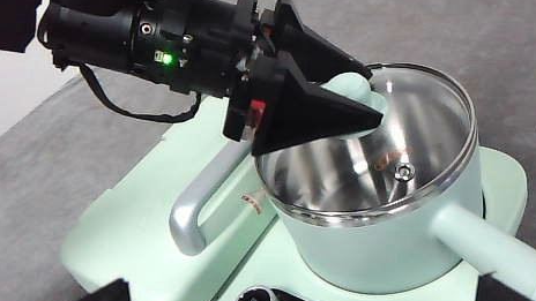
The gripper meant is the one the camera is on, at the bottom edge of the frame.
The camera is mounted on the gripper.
Q: Tell me the sideways distance I'd have to cover to line up with the long side handle located at (526, 269). In inches, please. Just the number. Count left as positive.
A: -4.7
Q: In 3D, how far are the fingertips from the lid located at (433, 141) in inches? Just the number.
A: 10.6
